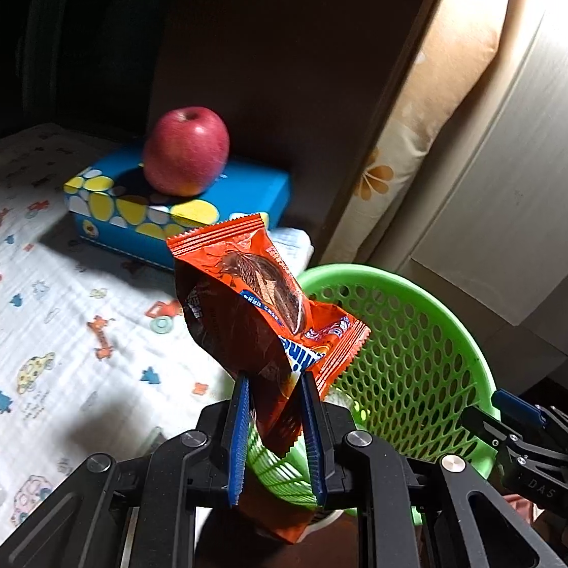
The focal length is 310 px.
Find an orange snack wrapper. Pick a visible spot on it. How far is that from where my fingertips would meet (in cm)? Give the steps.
Where the fingertips would meet: pixel (271, 383), depth ≈ 13.1 cm
Orange snack wrapper: pixel (245, 308), depth ≈ 12.0 cm
Forward = object depth - fingertip depth = 12.0 - 13.1 = -1.1 cm
Right of the fingertips ≈ -1.0 cm
Down from the fingertips ≈ -3.2 cm
Distance = √(forward² + right² + down²) = √((-1.1)² + (-1.0)² + (-3.2)²) = 3.5 cm
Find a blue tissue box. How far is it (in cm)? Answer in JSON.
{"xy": [119, 212], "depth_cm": 27.4}
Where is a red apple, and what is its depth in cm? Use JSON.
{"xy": [189, 141], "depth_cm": 23.7}
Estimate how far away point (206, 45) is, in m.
0.284
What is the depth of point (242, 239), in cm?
15.3
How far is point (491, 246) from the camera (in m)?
0.533
